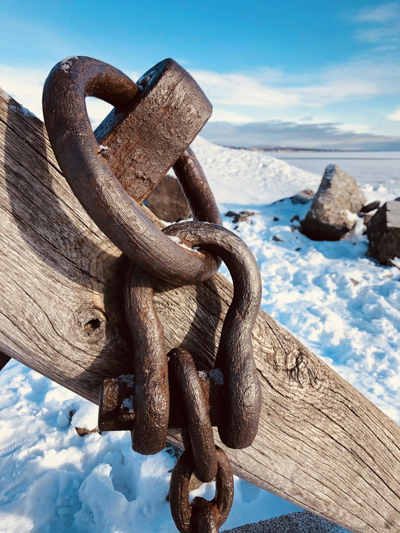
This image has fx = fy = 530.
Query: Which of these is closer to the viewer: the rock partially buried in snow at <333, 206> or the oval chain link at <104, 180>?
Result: The oval chain link.
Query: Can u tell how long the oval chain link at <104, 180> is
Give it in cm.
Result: 31 centimeters.
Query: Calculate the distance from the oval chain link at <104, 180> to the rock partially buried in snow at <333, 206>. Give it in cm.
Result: 454 centimeters.
